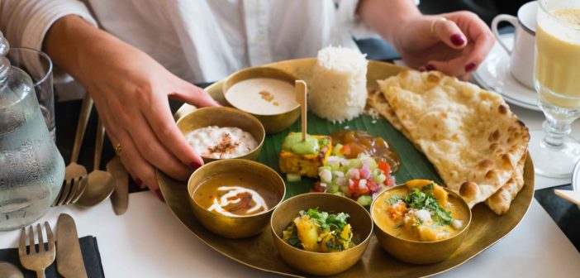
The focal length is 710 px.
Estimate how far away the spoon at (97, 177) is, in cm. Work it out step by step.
Opposite edges: (101, 122), (77, 207)
Real size across the line of sight: about 8.3 cm
Size in the image = sqrt((101 - 77)^2 + (207 - 122)^2) = 88 px
Depth = focal length * real size / size in the image = 710 * 8.3 / 88 = 67.0 cm
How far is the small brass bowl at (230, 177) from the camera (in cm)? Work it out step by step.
Opposite edges: (187, 193), (285, 193)
Real size across the line of sight: about 8.6 cm
Size in the image = 285 - 187 = 98 px
Depth = focal length * real size / size in the image = 710 * 8.6 / 98 = 62.3 cm
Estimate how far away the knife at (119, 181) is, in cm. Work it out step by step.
Opposite edges: (115, 156), (122, 214)
Real size across the line of sight: about 5.6 cm
Size in the image = sqrt((122 - 115)^2 + (214 - 156)^2) = 58 px
Depth = focal length * real size / size in the image = 710 * 5.6 / 58 = 68.6 cm
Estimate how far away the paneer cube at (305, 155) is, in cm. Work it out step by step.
Opposite edges: (279, 153), (330, 153)
Real size across the line of sight: about 5.0 cm
Size in the image = 330 - 279 = 51 px
Depth = focal length * real size / size in the image = 710 * 5.0 / 51 = 69.6 cm
